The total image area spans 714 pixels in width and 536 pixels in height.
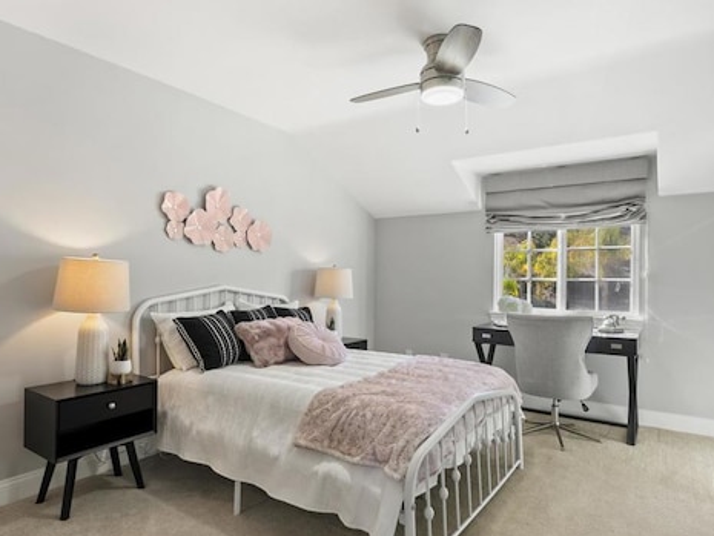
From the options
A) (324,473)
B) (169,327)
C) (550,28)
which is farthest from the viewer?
(169,327)

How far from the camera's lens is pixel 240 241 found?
389cm

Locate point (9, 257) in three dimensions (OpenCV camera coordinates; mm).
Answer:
(-1896, -56, 2637)

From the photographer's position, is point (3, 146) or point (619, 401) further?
point (619, 401)

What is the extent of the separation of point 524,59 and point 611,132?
114 cm

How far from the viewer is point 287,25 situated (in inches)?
102

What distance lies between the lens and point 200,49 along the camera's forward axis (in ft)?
9.50

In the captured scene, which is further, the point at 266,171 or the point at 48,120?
the point at 266,171

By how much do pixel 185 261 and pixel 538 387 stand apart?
2773 mm

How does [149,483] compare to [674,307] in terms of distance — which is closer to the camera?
[149,483]

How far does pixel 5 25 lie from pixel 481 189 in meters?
3.91

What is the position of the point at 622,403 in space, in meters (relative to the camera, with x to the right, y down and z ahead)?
(2.32, 1.18, 4.03)

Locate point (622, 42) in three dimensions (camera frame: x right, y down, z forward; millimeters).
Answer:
(1489, -1261, 2643)

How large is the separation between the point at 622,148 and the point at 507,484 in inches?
111

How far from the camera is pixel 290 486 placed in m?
2.19

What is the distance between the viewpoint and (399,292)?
5390 mm

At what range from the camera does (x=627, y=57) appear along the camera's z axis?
2.79 m

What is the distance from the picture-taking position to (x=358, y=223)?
534 cm

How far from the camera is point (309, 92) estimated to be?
3477 millimetres

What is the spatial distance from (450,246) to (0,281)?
12.6ft

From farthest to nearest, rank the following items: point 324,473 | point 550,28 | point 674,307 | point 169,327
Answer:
1. point 674,307
2. point 169,327
3. point 550,28
4. point 324,473

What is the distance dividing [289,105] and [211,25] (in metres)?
1.14

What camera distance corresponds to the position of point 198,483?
2868mm
